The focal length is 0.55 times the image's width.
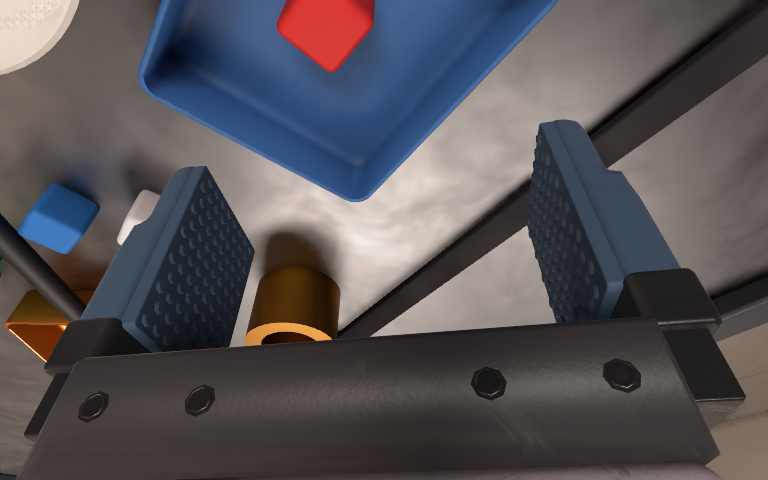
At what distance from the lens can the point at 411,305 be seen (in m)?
0.36

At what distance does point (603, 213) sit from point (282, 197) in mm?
226

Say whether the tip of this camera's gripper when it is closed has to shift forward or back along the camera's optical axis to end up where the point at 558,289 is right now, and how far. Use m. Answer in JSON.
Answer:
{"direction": "back", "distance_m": 0.022}

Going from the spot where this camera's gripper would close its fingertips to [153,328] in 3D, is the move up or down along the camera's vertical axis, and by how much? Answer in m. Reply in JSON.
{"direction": "down", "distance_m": 0.032}

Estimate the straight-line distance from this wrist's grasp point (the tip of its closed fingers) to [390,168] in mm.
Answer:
94

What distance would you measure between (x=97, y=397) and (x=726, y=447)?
140.73 inches

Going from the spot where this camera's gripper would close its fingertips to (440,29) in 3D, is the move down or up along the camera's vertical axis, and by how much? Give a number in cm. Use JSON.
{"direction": "up", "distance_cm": 8.4}

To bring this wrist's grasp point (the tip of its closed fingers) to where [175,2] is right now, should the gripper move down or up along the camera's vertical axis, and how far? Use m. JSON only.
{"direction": "up", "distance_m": 0.081}

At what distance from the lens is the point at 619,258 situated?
7.9 cm

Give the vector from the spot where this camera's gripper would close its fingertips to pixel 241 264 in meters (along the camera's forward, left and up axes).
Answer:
(0.006, 0.043, -0.021)

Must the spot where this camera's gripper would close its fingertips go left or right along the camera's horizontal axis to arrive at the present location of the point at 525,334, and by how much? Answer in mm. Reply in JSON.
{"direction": "right", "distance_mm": 23}

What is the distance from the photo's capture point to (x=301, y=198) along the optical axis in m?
0.28

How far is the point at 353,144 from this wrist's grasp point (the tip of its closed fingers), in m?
0.12

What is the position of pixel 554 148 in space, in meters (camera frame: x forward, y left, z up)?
(0.103, -0.041, 0.022)

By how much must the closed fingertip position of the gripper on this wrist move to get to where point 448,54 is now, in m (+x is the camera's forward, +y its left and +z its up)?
(0.078, -0.033, 0.076)

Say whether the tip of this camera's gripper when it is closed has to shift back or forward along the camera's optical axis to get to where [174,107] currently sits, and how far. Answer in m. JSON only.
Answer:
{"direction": "forward", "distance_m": 0.065}

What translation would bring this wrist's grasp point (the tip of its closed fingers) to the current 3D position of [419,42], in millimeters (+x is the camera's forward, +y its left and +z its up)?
(74, -19, 80)

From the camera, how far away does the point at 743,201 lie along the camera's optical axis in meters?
0.28

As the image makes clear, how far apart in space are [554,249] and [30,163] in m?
0.30

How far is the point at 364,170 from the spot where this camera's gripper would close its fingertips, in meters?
0.12
